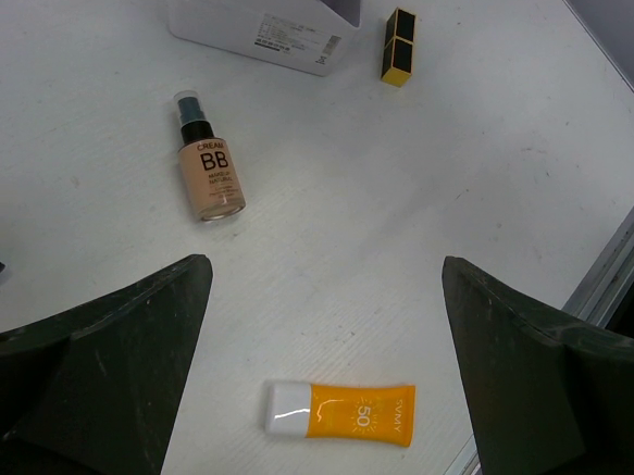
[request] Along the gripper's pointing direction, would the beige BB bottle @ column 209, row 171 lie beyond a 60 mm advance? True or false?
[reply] true
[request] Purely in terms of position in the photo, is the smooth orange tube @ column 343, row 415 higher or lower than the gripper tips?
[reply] lower
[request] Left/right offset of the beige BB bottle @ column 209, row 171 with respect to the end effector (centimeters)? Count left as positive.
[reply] +8.7
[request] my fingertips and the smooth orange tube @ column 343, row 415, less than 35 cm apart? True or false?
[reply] true
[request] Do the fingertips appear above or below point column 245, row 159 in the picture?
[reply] below
